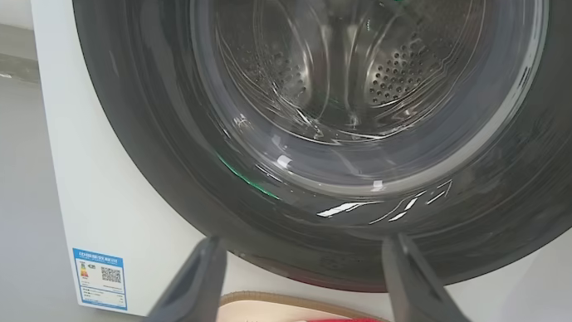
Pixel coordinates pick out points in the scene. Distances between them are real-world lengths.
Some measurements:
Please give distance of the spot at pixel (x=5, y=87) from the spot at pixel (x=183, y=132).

About 40.0in apart.

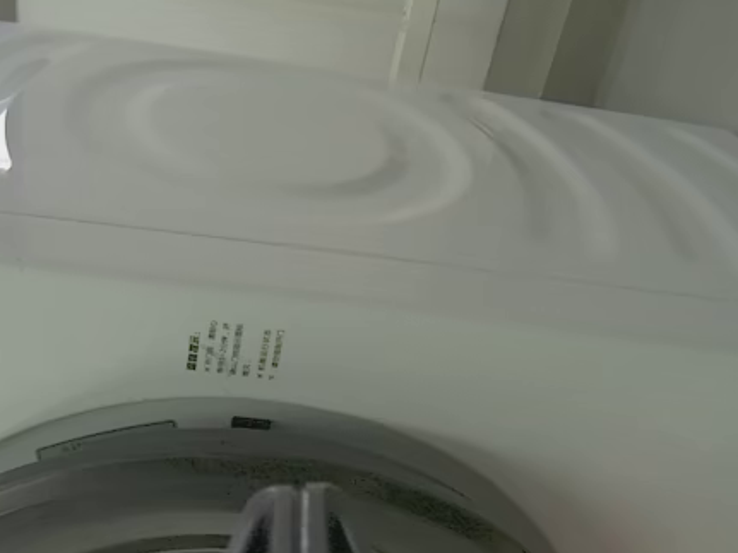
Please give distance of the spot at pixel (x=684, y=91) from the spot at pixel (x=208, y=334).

About 28.1in apart.

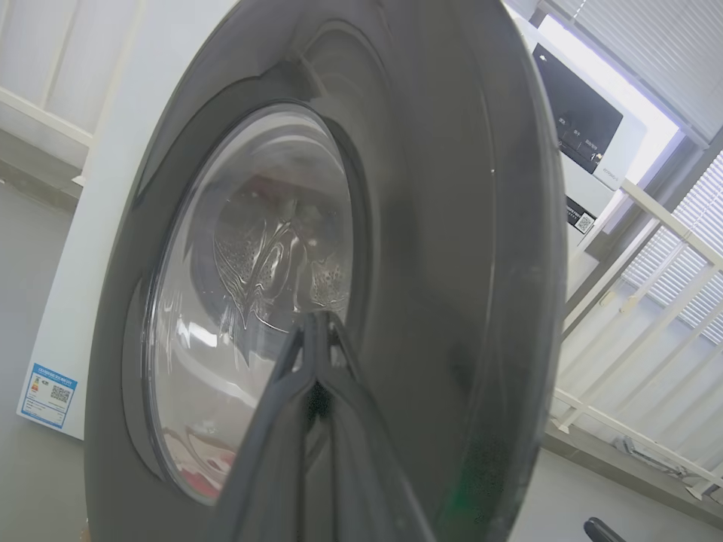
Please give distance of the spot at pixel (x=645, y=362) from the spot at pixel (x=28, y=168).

About 99.6in apart.

